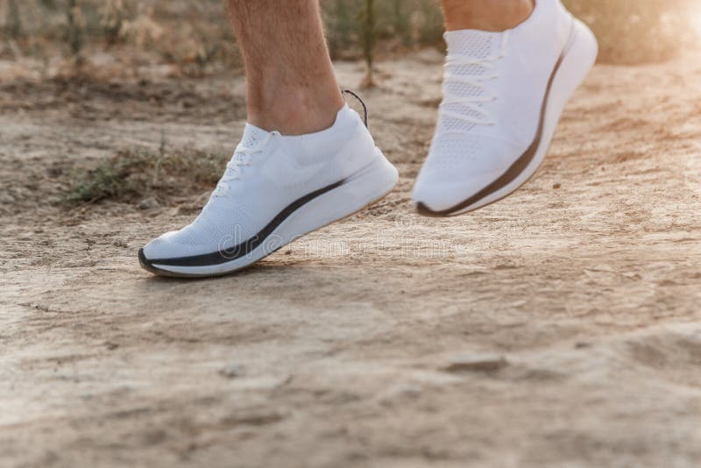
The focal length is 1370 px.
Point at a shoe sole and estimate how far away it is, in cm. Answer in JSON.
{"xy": [289, 223], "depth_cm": 147.5}
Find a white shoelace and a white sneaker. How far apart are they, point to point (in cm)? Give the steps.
White shoelace: pixel (472, 81), depth ~ 140.2 cm
White sneaker: pixel (275, 197), depth ~ 146.9 cm
Offset in the image plane ~ 23.7 cm
Depth offset = 146.9 - 140.2 = 6.7 cm
Total distance = sqrt(offset in the image plane**2 + depth offset**2) = sqrt(23.7**2 + 6.7**2) = 24.6 cm
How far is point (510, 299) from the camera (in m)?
1.277
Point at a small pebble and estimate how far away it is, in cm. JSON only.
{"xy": [477, 364], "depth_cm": 114.6}
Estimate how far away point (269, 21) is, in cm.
143.5
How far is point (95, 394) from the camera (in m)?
1.168
